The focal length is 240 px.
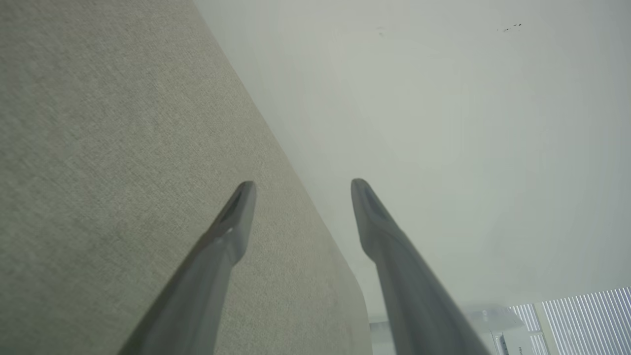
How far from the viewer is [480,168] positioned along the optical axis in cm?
69.1

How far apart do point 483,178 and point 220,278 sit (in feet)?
2.72

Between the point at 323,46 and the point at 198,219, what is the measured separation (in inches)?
18.62

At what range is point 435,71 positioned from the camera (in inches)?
21.77

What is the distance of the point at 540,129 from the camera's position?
0.61 m

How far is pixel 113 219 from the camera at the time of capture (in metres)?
0.15

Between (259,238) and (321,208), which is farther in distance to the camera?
(321,208)

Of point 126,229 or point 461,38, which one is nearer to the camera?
point 126,229

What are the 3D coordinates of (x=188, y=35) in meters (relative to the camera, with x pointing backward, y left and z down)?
(-0.281, 0.151, -0.161)

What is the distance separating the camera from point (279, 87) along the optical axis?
59.0cm

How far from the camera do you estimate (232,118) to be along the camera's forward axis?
0.31 meters

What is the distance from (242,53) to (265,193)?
0.39 meters

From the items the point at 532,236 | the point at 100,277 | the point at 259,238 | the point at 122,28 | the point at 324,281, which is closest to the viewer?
the point at 100,277

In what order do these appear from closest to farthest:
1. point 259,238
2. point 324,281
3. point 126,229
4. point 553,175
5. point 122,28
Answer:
point 126,229
point 122,28
point 259,238
point 324,281
point 553,175

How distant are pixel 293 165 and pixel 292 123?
13.3cm

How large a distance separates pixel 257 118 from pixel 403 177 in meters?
0.50

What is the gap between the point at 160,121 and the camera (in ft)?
0.66

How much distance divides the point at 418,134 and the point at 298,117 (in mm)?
321

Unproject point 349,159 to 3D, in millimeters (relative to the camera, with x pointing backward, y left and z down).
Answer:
(-694, -100, -31)

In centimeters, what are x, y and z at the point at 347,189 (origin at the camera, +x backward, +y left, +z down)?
(-75.3, -10.3, 6.0)

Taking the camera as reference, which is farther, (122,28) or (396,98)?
(396,98)

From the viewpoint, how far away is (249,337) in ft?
0.73

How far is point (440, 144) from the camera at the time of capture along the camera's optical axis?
2.147 feet
